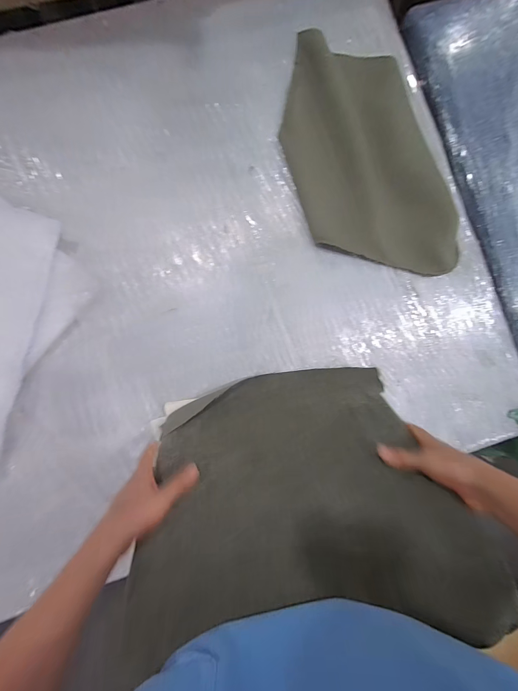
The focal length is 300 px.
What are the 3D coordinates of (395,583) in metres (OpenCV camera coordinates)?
(0.143, 0.250, 0.311)

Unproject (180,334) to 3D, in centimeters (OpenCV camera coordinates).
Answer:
(-16.9, -2.4, 63.5)

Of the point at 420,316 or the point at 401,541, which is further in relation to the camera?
the point at 420,316

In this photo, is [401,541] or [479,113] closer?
[401,541]

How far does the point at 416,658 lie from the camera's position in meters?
0.209

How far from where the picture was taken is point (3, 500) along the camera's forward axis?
1.926ft

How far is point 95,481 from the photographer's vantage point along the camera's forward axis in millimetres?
598

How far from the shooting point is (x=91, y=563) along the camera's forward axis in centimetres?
31.7

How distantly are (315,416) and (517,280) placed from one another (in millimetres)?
559

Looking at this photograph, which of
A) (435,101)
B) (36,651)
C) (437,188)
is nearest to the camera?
(36,651)

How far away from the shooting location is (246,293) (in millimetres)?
638

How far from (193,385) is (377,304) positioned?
0.436m

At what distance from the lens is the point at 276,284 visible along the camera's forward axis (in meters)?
0.639

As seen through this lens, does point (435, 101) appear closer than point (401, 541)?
No

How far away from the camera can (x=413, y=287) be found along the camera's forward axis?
64.9 cm

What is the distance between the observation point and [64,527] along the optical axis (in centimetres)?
58.4

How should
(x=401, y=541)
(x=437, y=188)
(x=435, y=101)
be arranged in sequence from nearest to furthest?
1. (x=401, y=541)
2. (x=437, y=188)
3. (x=435, y=101)

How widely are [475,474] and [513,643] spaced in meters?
1.441

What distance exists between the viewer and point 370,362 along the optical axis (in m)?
0.642

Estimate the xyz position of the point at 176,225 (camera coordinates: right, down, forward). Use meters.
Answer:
(-0.182, -0.264, 0.650)

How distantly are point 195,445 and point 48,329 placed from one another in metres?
0.387

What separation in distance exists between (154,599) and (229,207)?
0.673 meters

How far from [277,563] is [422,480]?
234 millimetres
